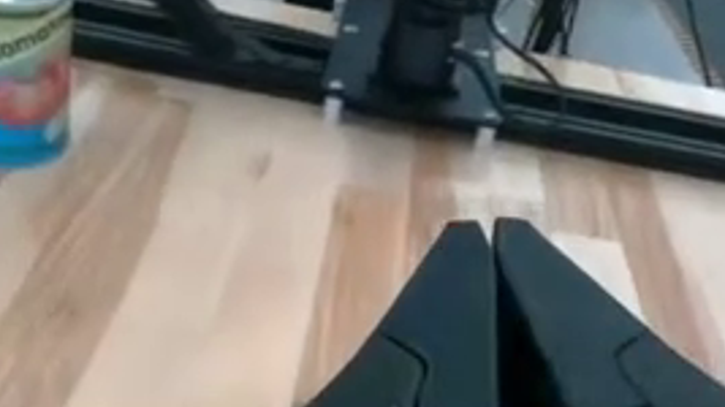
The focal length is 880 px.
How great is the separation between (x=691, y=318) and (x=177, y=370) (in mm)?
277

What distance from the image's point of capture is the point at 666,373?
0.068 meters

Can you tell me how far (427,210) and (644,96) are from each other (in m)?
0.276

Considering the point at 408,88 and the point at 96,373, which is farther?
the point at 408,88

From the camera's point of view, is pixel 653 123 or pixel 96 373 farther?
pixel 653 123

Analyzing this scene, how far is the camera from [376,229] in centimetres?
50.7

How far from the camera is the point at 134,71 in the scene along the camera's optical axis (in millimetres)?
620

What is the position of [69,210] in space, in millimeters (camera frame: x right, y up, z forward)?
(-156, -3, 474)

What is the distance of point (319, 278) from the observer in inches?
18.14

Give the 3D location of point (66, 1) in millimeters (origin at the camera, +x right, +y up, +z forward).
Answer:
(-161, 110, 473)

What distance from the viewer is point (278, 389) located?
39.1 cm

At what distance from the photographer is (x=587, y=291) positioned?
0.084 m

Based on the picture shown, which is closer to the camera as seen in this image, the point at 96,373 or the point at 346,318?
the point at 96,373

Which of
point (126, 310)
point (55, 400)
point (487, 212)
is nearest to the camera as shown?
point (55, 400)

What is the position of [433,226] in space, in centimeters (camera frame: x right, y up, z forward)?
(4.2, -1.3, 51.9)

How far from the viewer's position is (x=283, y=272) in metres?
0.460

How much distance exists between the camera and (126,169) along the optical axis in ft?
1.692

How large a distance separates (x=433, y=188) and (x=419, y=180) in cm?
1.0

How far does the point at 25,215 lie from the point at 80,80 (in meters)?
0.164

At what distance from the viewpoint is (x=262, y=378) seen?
0.395 meters

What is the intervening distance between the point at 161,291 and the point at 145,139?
144mm

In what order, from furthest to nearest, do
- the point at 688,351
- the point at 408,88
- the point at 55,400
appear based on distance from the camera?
1. the point at 408,88
2. the point at 688,351
3. the point at 55,400
